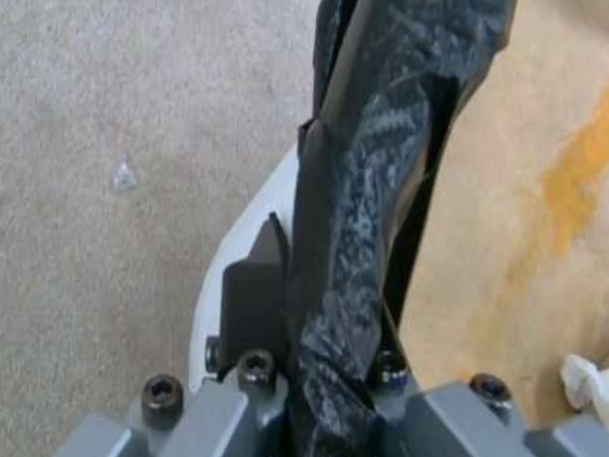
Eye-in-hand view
What's the distance to the surface at (153, 300) from the camera position? A rough figure will do. Answer in a sentence.
The depth is 42 cm.

Where along the depth axis is the surface at (42, 112), counting from the camera? A rough figure will do. Answer in a sentence.
It's 41 cm away.

For this image, is the surface at (201, 118) less than 40 cm away from the camera? (yes/no)
No.

How far off is the surface at (40, 147) from whoever took this picture? A rough figure will do. Answer in a sentence.
I'd say 40 cm.

Please report the distance between the lens and the surface at (116, 153). A rough figure will do. Answer in a sentence.
It's roughly 44 cm from the lens.

